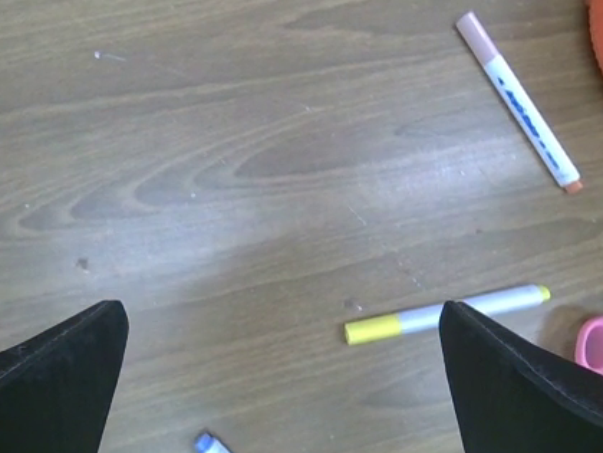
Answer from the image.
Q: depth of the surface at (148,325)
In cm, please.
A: 31.1 centimeters
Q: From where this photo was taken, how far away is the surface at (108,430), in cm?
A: 30.7 centimeters
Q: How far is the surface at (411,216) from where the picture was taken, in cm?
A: 33.0 centimeters
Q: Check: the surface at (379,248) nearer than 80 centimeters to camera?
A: Yes
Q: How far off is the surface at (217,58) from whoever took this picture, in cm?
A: 32.2 centimeters
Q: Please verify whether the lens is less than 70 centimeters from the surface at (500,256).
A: Yes
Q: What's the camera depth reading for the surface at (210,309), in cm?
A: 31.5 centimeters
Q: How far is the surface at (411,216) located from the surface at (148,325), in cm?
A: 16.2 centimeters
